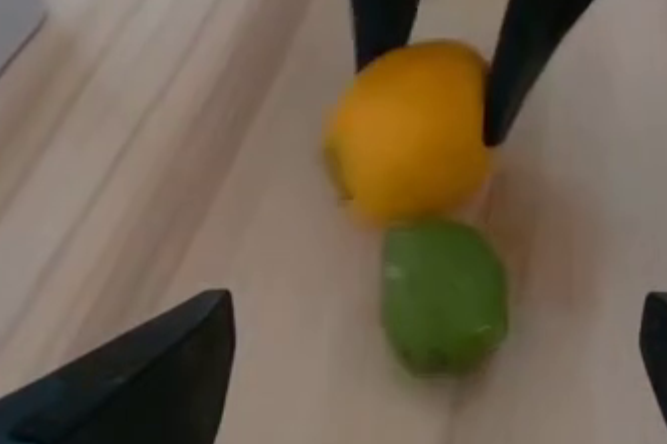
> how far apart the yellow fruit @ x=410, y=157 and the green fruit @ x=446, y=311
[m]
0.054
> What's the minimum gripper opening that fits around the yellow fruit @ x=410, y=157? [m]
0.054
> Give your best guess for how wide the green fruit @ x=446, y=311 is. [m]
0.039
